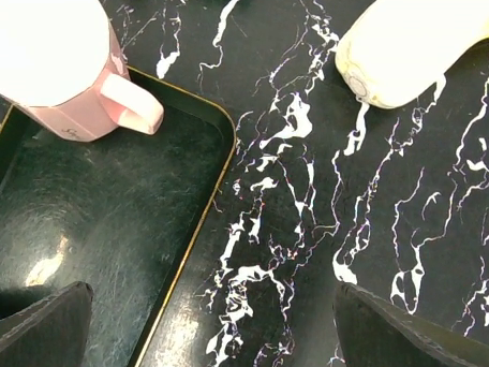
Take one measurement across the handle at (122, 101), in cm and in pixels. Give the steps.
Real size ≈ 4.2 cm
Edge pixels: (100, 88), (159, 124)
Size in pixels = √((159 - 100)² + (124 - 88)²) = 69 px
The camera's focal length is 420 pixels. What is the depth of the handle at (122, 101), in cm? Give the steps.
Depth = focal length · real size / size in pixels = 420 · 4.2 / 69 = 25.6 cm
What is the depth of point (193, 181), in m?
0.358
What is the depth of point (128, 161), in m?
0.359
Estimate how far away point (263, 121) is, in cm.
36.5
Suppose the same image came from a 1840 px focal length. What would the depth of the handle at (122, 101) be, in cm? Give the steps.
Depth = focal length · real size / size in pixels = 1840 · 4.2 / 69 = 112.0 cm
